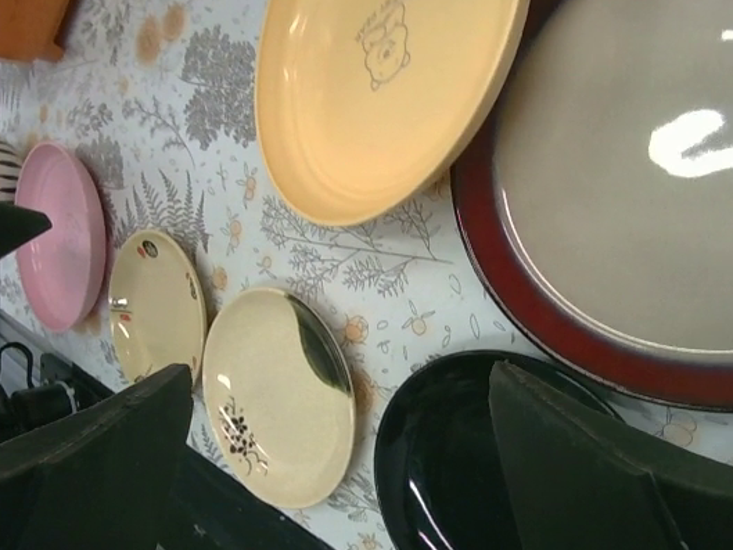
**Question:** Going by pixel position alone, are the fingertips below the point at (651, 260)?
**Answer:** yes

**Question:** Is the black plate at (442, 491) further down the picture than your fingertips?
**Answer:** yes

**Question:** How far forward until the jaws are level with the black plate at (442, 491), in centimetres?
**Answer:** about 3.2 centimetres

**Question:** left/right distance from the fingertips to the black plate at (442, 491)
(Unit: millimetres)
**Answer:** 55 millimetres right

